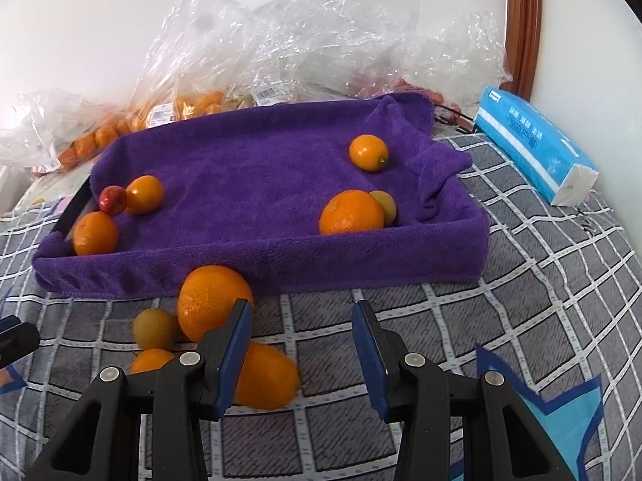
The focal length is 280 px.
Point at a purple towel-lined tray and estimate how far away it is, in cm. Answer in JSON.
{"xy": [251, 181], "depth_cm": 23.3}
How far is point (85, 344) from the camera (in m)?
0.13
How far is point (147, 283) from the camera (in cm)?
14.6
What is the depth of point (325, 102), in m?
0.28
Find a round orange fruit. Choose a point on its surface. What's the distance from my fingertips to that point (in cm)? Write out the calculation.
Where the fingertips would meet: at (304, 313), depth: about 12.9 cm
Round orange fruit: at (368, 150), depth: about 21.7 cm
Ahead = object depth - fingertip depth = 21.7 - 12.9 = 8.8 cm
Right of the fingertips: about 5.3 cm
Down from the fingertips: about -10.8 cm
Total distance = sqrt(ahead^2 + right^2 + down^2) = sqrt(8.8^2 + 5.3^2 + (-10.8)^2) = 14.9 cm
